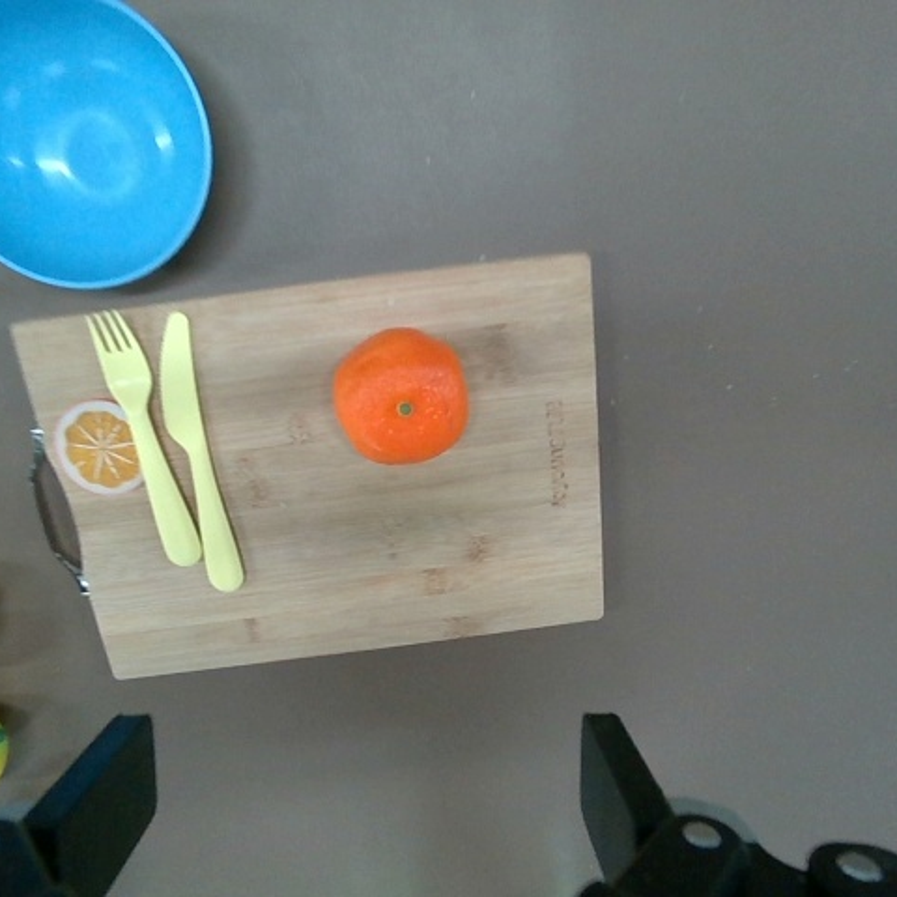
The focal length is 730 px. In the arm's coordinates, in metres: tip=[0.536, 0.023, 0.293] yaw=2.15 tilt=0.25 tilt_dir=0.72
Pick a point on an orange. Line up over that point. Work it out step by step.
Orange: at (398, 384)
Going straight down, the gripper lands at: (378, 434)
Error right in the picture ≈ 0.012 m
Error up in the picture ≈ 0.026 m
Picture right, in the arm's axes = (cos(yaw), sin(yaw)) = (cos(2.15), sin(2.15)) = (-0.547, 0.837)
Picture up, in the arm's axes = (-sin(yaw), cos(yaw)) = (-0.837, -0.547)
Move = error right × picture right + error up × picture up = 0.012 × (-0.547, 0.837) + 0.026 × (-0.837, -0.547) = (-0.028, -0.004) m
New position = tip + move = (0.536, 0.023) + (-0.028, -0.004) = (0.508, 0.019) m
Length of the move = √((-0.028)² + (-0.004)²) = 0.028 m
Lined up already (within 0.02 m)? 0.028 ≥ 0.02, so no
